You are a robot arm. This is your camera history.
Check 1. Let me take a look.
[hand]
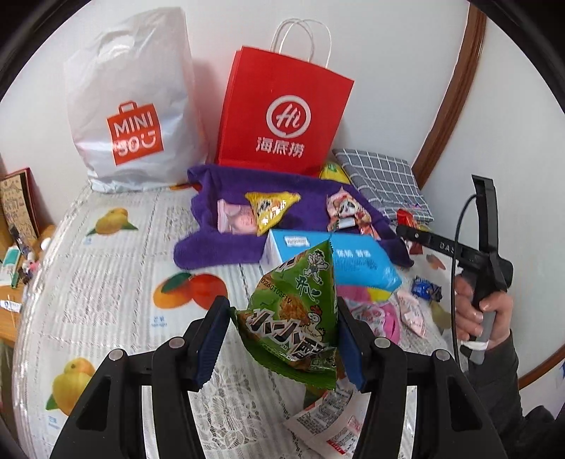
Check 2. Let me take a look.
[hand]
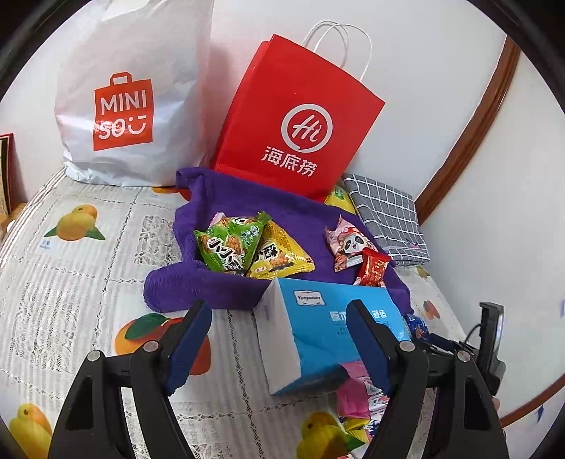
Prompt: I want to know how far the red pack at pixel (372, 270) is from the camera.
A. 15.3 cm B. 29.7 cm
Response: B

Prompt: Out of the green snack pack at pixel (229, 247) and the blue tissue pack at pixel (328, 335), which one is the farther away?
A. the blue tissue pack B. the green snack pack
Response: B

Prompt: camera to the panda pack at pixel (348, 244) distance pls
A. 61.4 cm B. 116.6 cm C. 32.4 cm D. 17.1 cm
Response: C

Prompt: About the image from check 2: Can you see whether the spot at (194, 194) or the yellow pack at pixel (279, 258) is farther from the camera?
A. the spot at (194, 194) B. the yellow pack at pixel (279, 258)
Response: A

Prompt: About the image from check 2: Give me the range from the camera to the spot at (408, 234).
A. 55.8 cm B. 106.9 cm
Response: A

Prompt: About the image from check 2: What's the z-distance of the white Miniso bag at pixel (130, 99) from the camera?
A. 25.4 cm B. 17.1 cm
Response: B

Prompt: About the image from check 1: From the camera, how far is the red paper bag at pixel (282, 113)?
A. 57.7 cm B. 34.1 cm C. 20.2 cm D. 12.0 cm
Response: B

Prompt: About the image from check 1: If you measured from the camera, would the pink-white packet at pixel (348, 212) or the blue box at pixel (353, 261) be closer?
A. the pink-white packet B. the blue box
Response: B

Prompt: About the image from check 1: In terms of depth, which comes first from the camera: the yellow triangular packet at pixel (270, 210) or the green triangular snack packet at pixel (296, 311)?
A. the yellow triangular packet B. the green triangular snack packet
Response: B

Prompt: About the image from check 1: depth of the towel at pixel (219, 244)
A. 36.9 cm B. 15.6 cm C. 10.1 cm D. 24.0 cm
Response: D

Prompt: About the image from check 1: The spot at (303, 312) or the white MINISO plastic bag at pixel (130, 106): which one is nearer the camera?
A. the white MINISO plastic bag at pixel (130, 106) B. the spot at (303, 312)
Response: B

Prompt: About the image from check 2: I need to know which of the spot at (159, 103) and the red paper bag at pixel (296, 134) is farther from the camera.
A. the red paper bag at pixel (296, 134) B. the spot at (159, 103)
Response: A

